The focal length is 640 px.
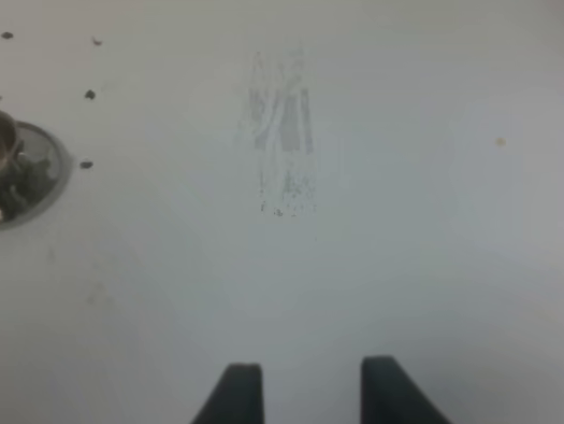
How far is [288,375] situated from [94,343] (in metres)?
0.115

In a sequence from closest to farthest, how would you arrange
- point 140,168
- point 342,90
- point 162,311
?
point 162,311 < point 140,168 < point 342,90

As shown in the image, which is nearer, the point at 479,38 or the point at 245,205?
the point at 245,205

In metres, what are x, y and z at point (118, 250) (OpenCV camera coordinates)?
(-0.105, 0.025, 0.415)

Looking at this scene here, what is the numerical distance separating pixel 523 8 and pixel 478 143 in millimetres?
168

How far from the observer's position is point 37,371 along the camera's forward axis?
363mm

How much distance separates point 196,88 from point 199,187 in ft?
0.326

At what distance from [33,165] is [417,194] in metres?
0.260

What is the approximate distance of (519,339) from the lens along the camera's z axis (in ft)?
1.229

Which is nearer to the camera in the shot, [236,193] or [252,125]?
[236,193]

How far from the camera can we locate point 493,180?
1.465 ft

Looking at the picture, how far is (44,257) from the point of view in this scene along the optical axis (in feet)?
1.353

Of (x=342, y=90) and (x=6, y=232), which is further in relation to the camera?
(x=342, y=90)

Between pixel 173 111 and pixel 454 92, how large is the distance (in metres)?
0.214

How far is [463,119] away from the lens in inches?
18.94

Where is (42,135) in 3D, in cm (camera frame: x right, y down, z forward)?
(-16.9, -5.4, 46.2)

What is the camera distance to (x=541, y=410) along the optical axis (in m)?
0.347

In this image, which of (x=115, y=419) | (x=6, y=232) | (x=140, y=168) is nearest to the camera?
(x=115, y=419)

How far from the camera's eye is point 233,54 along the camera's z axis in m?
0.530

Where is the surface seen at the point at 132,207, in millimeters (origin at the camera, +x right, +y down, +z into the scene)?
(-101, -3, 436)

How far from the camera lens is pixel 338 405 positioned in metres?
0.352

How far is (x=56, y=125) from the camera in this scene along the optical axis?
48.3 cm

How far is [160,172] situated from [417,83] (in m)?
0.209
